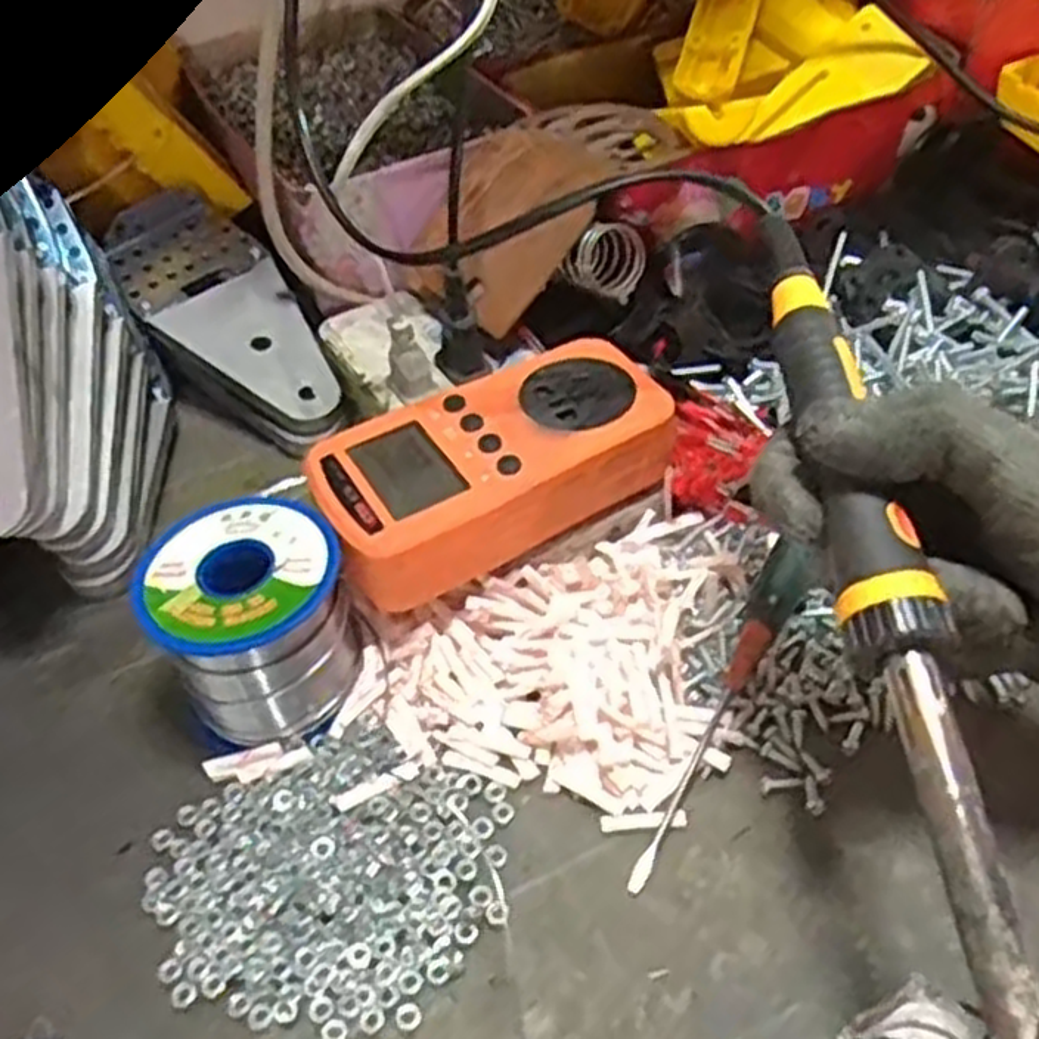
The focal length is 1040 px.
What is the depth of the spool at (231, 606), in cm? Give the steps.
Opposite edges: (244, 497), (244, 748)
Actual size ≈ 8.6 cm
Apparent size = 748 − 497 = 251 px
Distance = focal length × actual size / apparent size = 1040 × 8.6 / 251 = 35.6 cm
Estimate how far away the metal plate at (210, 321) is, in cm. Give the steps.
Opposite edges: (145, 200), (309, 447)
Actual size ≈ 13.9 cm
Apparent size = √((309 − 145)² + (447 − 200)²) = 296 px
Distance = focal length × actual size / apparent size = 1040 × 13.9 / 296 = 48.8 cm
